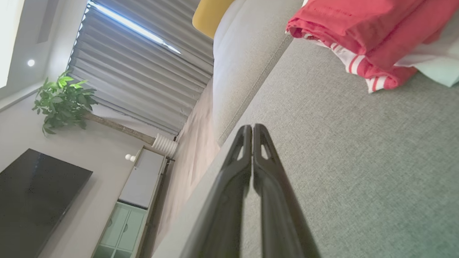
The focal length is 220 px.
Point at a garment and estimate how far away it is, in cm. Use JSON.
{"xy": [381, 11], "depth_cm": 13.0}
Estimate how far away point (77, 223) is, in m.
2.145
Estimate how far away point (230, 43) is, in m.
1.101
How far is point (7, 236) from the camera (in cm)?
170.7
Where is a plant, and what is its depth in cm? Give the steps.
Position in the image: (64, 101)
Endpoints: (60, 75), (68, 126)
Apparent size = √((68 − 60)² + (126 − 75)²) = 52 px
Real size ≈ 71.0 cm
Distance = focal length × real size ÷ apparent size = 220 × 71.0 ÷ 52 = 300.4 cm
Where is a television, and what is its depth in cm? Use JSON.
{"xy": [16, 200], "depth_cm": 194.3}
